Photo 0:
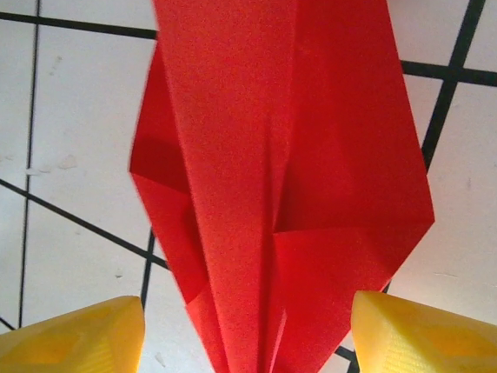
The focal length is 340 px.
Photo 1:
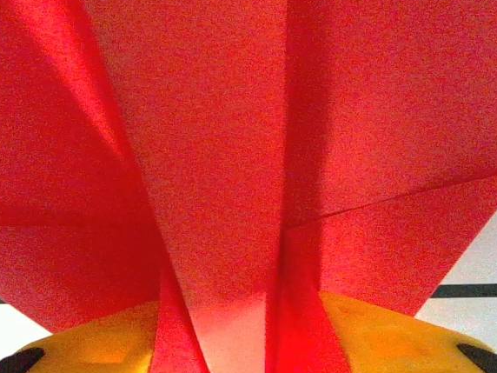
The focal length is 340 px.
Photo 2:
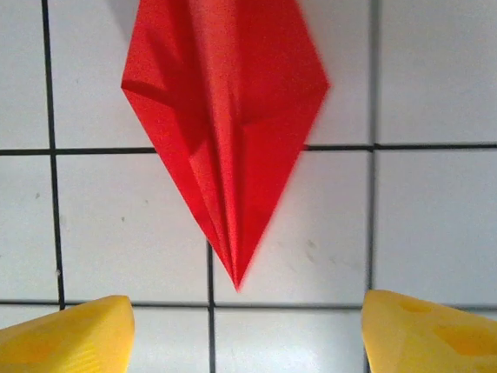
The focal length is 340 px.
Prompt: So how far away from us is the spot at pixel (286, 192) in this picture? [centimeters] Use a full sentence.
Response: Judging by eye, the spot at pixel (286, 192) is 21.2 cm from the camera.

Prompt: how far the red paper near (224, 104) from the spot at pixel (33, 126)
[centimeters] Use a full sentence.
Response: The straight-line distance between the red paper near (224, 104) and the spot at pixel (33, 126) is 12.5 cm.

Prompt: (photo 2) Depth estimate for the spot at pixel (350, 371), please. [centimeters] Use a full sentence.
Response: The spot at pixel (350, 371) lies at roughly 22.2 cm from the camera.

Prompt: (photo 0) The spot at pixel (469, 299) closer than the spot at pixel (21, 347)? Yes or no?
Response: no

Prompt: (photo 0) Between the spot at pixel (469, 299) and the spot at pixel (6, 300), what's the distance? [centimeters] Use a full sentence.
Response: The Euclidean distance from the spot at pixel (469, 299) to the spot at pixel (6, 300) measures 26.8 cm.

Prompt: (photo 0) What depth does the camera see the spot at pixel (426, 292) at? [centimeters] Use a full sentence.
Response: Seen from the camera, the spot at pixel (426, 292) lies at a depth of 11.2 cm.

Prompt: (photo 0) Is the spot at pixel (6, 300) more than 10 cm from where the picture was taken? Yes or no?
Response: yes

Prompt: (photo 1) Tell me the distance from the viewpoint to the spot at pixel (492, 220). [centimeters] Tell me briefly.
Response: The spot at pixel (492, 220) sits 8.5 cm from the camera.

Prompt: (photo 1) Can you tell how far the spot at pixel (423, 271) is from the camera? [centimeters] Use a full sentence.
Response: The spot at pixel (423, 271) is at a depth of 8.8 cm.

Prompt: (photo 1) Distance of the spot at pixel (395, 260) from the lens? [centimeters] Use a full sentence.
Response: The spot at pixel (395, 260) has a depth from the camera of 8.6 cm.

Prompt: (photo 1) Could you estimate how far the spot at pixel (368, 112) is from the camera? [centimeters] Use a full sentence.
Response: Looking through the camera, the spot at pixel (368, 112) is about 7.9 cm away.

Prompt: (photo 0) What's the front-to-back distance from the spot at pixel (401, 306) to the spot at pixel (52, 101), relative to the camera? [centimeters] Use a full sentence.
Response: Along the optical axis, the spot at pixel (52, 101) is offset behind the spot at pixel (401, 306) by 10.3 cm.

